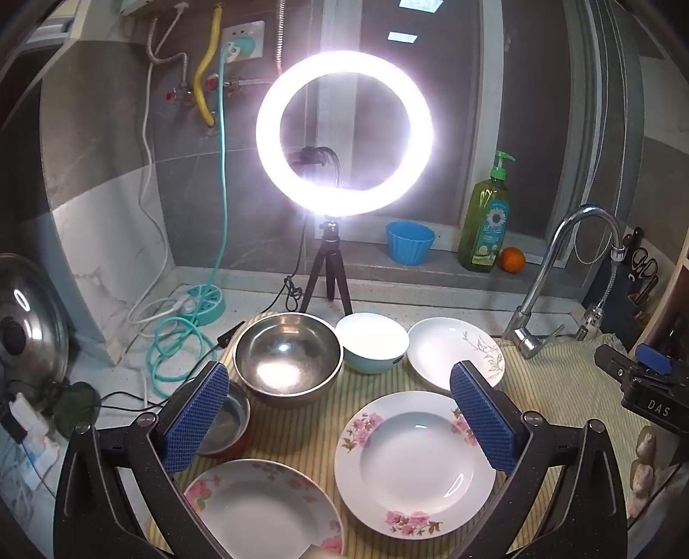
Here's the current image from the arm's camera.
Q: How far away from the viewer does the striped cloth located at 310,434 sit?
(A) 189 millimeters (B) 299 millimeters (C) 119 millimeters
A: (B) 299 millimeters
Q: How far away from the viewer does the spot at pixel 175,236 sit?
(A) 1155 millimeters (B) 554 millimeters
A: (B) 554 millimeters
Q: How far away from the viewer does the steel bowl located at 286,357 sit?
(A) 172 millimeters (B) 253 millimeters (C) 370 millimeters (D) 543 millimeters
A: (C) 370 millimeters
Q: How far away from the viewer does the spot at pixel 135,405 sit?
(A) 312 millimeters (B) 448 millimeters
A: (A) 312 millimeters
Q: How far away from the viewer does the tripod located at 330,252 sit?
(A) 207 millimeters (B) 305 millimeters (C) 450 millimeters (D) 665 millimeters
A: (C) 450 millimeters
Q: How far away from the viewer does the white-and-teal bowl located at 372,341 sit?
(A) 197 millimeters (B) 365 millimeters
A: (B) 365 millimeters
